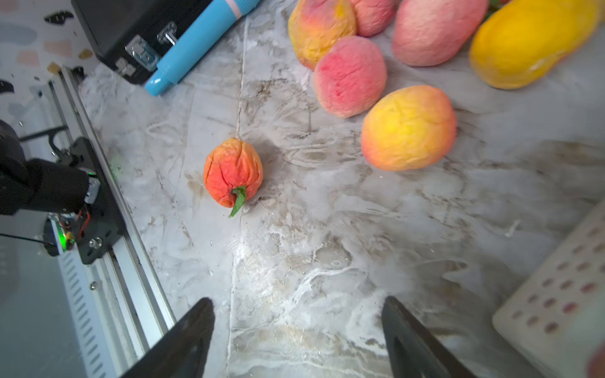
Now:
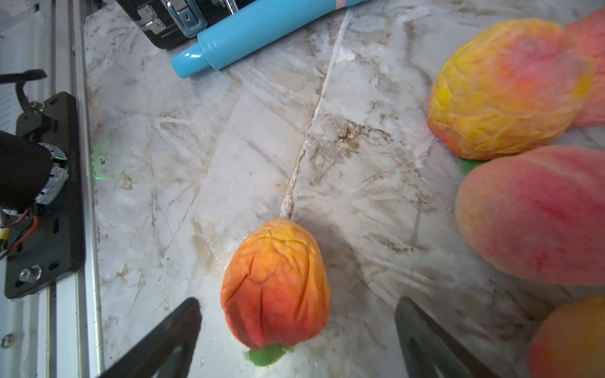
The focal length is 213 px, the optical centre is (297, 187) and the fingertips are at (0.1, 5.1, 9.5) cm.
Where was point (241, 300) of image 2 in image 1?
[212, 174]
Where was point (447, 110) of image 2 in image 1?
[297, 48]
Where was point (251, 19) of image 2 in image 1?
[187, 43]
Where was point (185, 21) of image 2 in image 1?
[146, 61]
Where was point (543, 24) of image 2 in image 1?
out of view
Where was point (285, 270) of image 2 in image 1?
[229, 151]
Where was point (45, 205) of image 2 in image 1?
[91, 204]
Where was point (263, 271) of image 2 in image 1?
[218, 156]
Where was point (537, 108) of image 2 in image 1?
[323, 29]
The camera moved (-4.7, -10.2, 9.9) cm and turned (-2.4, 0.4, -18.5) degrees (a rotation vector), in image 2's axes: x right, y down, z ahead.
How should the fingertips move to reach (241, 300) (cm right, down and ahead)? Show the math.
Match in image 1: (212, 174)
Lens distortion: small
With the camera's turn undone = (212, 174) rotated by (2.4, -0.4, 18.5) degrees = (220, 138)
Parallax in y = 138 − 300 = -162 px
Pixels from centre = 138 − 187 = -49 px
Depth = (focal length × move down − pixels from centre × move ahead) / parallax = (213 × (-10.2) − (-49) × 9.9) / (-162) = (-2172.6 − (-485.1)) / (-162) = -1687.5 / (-162) = 10.4 cm
Right of the camera ≈ -2.7 cm
Down from the camera ≈ 5.2 cm
Offset = (right, down, depth) − fingertips = (-2.7, 5.2, 10.4) − (0.1, 5.1, 9.5) = (-2.8, 0.1, 0.9) cm
If I closed now, would that point be between the fingertips? maybe
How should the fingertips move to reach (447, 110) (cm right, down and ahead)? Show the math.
Match in image 1: (297, 48)
Lens distortion: small
With the camera's turn undone = (297, 48) rotated by (2.4, -0.4, 18.5) degrees = (342, 42)
Parallax in x = 342 − 447 = -105 px
Pixels from centre = 342 − 297 = 45 px
Depth = (focal length × move right − pixels from centre × move ahead) / parallax = (213 × (-4.7) − 45 × 9.9) / (-105) = (-1001.1 − 445.5) / (-105) = -1446.6 / (-105) = 13.8 cm
Right of the camera ≈ 9.7 cm
Down from the camera ≈ -4.7 cm
Offset = (right, down, depth) − fingertips = (9.7, -4.7, 13.8) − (0.1, 5.1, 9.5) = (9.6, -9.8, 4.3) cm
If I closed now, would that point be between the fingertips? no
